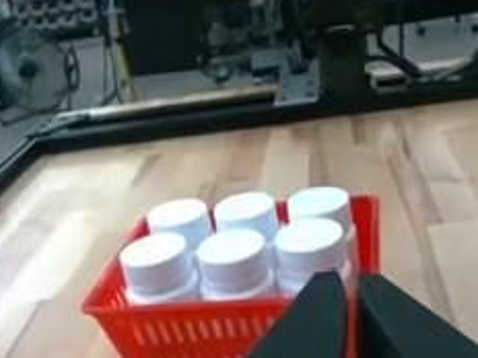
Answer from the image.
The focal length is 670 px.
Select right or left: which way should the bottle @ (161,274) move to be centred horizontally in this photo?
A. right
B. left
A
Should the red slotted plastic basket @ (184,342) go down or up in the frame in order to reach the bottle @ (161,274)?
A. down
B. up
B
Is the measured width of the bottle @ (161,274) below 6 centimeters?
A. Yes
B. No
A
